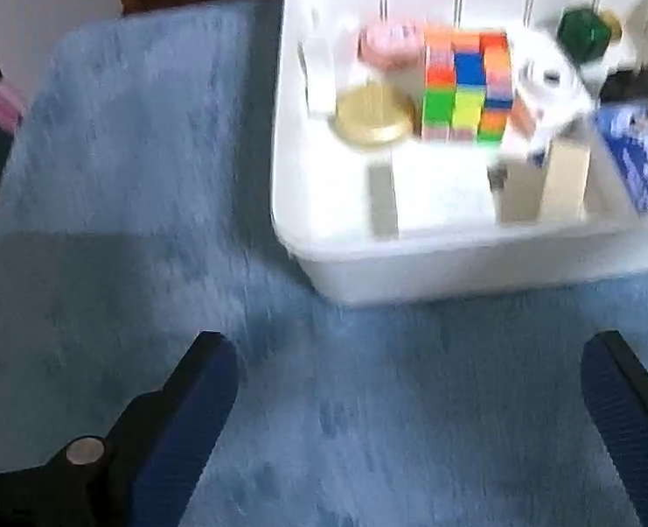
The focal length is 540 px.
Prompt: How far does the camera sit from the colourful cube at pixel (466,86)? A rough figure will do. Don't use digits.
Response: Twenty-nine centimetres.

Prompt: How much distance separates the camera from the blue fuzzy mat at pixel (403,488)? A rough figure will do. Don't use digits.
Response: Twenty-five centimetres.

Prompt: Could you estimate how far the white bin at pixel (543,256) is from the camera? A rough figure will do. Don't use digits.
Response: Twenty-four centimetres.

Prompt: Tell me the distance from the viewpoint to the pink round case at pixel (390,44). A rough figure will do. Don't use digits.
Response: Thirty-five centimetres.

Prompt: distance camera the green block at pixel (584,33)
A rough figure will do. Don't use digits.
Response: Thirty-three centimetres.

Prompt: please estimate depth for the gold lid at pixel (372,118)
A rough figure will do. Don't use digits.
Response: Thirty-three centimetres.

